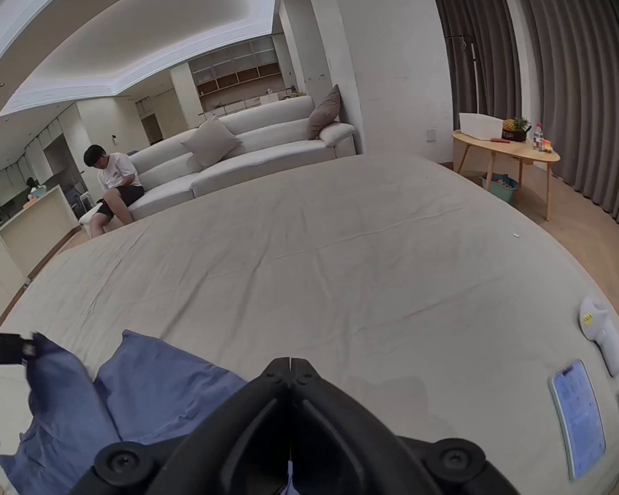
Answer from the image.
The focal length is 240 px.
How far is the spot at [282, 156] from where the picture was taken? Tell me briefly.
About 1.72 meters from the camera.

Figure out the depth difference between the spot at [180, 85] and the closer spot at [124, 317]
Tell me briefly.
Just about 3.83 meters.

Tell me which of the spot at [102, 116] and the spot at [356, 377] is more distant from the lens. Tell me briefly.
Looks like the spot at [102, 116].

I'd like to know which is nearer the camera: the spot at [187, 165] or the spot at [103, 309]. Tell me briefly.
The spot at [103, 309].

